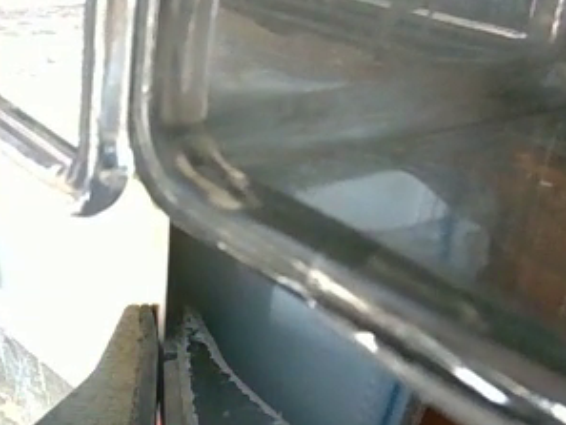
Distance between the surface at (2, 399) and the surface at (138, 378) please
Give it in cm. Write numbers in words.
seventeen centimetres

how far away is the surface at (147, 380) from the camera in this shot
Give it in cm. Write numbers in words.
ten centimetres

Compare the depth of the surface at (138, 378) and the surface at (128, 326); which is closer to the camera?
the surface at (138, 378)

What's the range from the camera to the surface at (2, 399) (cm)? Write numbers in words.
twenty-five centimetres

